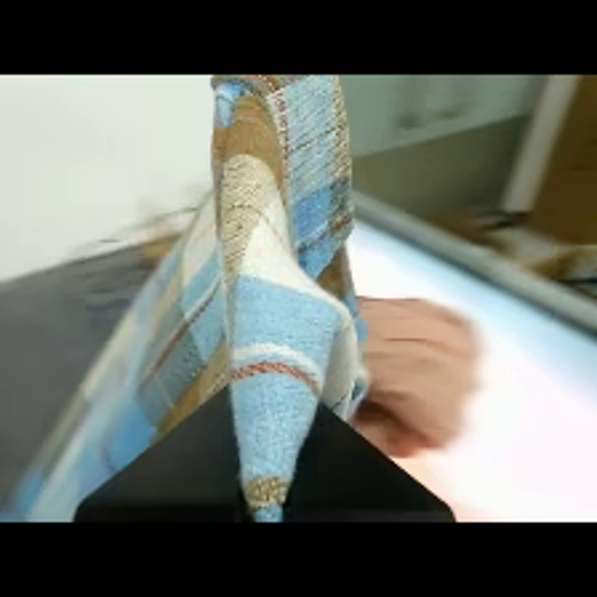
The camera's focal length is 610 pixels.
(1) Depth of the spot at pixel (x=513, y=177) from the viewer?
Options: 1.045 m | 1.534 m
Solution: 1.534 m
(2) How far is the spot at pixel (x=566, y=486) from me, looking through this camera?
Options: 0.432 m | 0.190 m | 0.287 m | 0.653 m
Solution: 0.653 m
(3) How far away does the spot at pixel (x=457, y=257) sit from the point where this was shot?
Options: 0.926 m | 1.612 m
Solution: 0.926 m
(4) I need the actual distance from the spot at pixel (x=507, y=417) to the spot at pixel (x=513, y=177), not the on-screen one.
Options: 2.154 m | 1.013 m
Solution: 1.013 m
